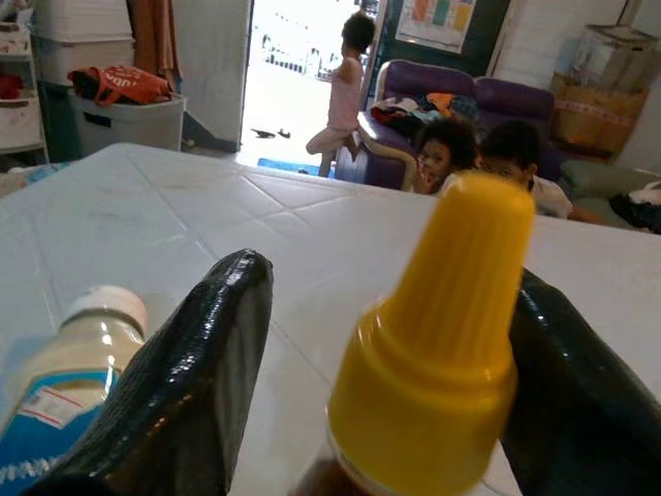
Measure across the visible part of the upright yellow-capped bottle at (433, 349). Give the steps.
Real size ≈ 2.7 cm
Endpoints: (357, 321), (517, 381)
Size in the image = √((517 - 357)² + (381 - 321)²) = 171 px
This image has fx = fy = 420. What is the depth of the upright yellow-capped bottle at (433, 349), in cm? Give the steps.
Depth = focal length · real size / size in the image = 420 · 2.7 / 171 = 6.6 cm
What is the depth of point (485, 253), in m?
0.06
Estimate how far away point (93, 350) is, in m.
0.18
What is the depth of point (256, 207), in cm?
44.0
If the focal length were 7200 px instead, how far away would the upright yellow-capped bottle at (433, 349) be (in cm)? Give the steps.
Depth = focal length · real size / size in the image = 7200 · 2.7 / 171 = 113.7 cm
